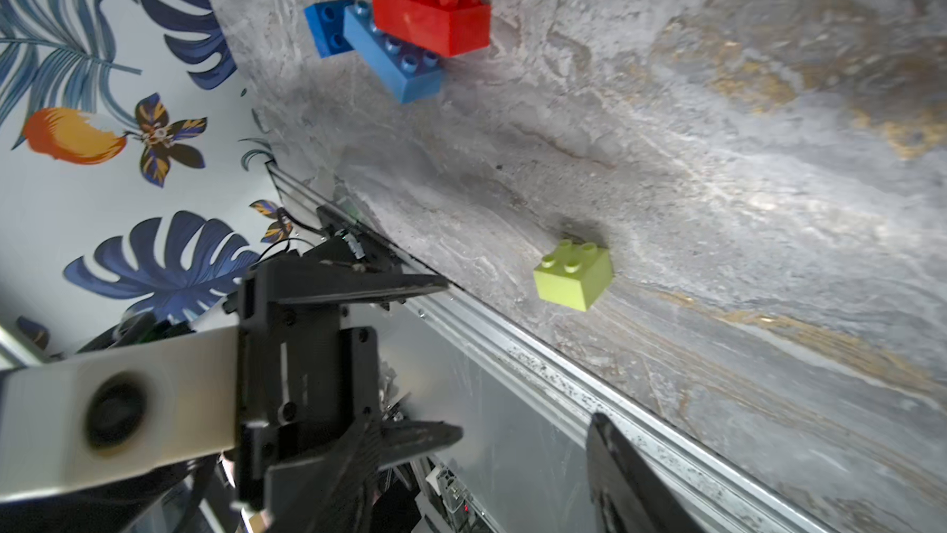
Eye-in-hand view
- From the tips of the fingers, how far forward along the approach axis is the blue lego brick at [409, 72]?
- About 16.6 cm.
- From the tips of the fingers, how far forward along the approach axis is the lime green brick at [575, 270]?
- About 9.8 cm.
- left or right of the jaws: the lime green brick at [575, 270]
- The answer is right.
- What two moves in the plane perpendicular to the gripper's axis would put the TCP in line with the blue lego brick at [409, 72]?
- Move the gripper 4.6 cm to the left and 7.4 cm up.
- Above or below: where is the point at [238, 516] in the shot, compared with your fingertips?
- The point at [238, 516] appears below the fingertips in the shot.
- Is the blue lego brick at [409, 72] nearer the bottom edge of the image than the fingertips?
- No.
